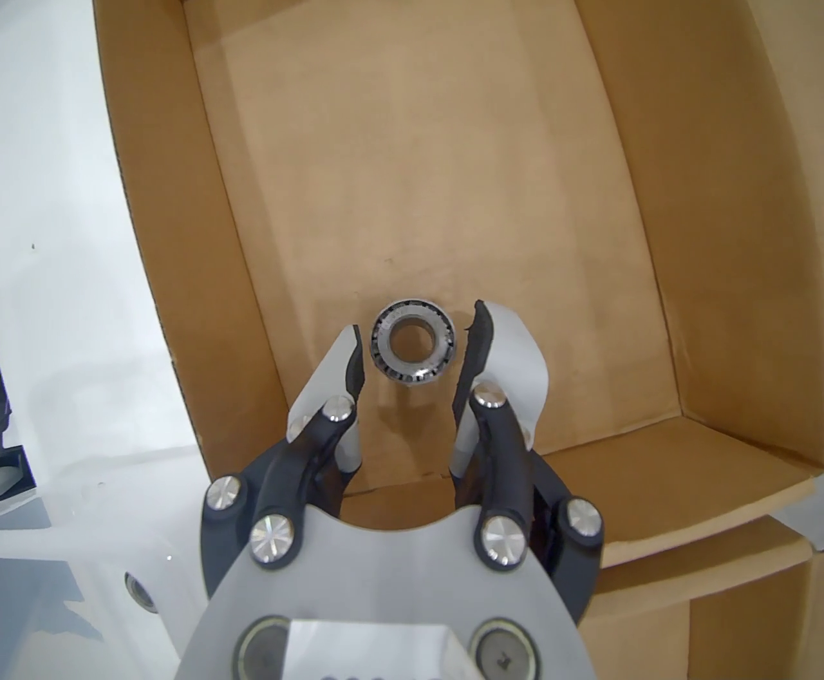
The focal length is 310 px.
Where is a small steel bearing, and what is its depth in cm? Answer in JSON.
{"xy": [425, 315], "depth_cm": 13.3}
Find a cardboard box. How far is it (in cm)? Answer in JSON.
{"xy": [616, 173], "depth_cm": 14.0}
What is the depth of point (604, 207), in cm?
14.3
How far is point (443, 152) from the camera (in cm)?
14.9
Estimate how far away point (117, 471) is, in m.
0.191
